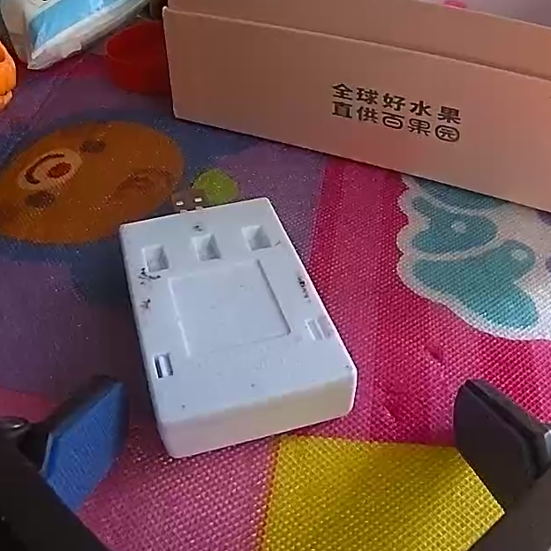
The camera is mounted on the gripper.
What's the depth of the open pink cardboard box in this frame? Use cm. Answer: 22.7 cm.
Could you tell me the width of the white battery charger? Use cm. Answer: 4.8 cm.
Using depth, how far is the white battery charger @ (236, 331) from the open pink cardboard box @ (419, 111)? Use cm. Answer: 11.0 cm.
